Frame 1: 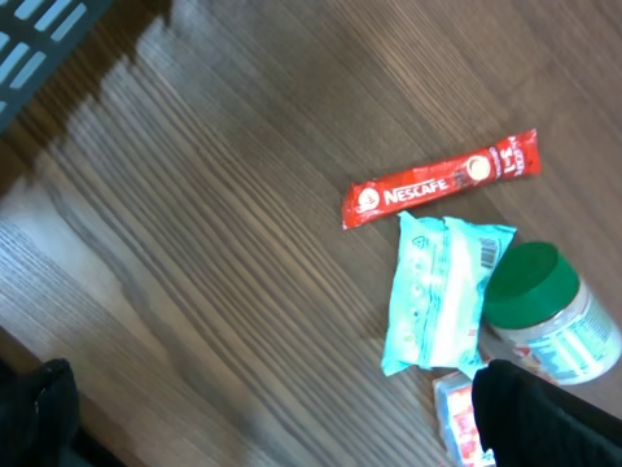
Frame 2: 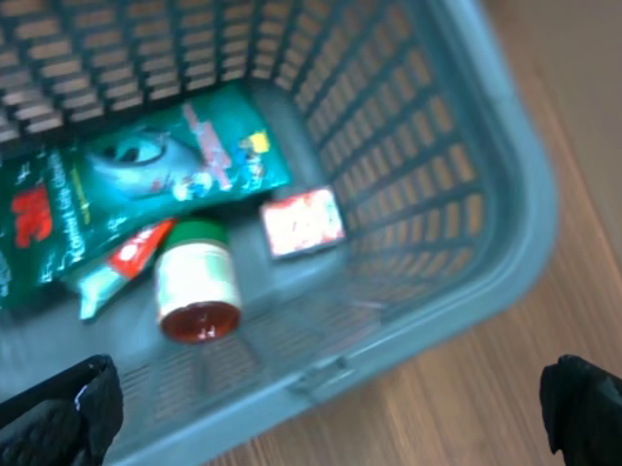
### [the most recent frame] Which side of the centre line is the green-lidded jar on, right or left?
Left

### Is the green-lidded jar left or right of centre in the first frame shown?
Right

